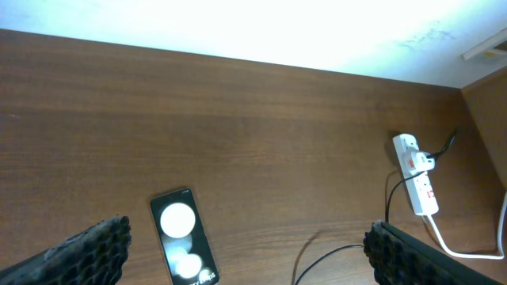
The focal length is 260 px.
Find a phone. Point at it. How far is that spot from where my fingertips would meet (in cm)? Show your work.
Where the fingertips would meet: at (251, 233), depth ≈ 9.5 cm
Phone: at (184, 240), depth ≈ 42.4 cm
Ahead = object depth − fingertip depth = 42.4 − 9.5 = 32.9 cm
Right of the fingertips ≈ -11.4 cm
Down from the fingertips ≈ 12.7 cm
Total distance = √(ahead² + right² + down²) = √(32.9² + (-11.4)² + 12.7²) = 37.1 cm
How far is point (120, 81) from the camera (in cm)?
48.7
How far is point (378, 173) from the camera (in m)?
0.637
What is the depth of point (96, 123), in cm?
44.5
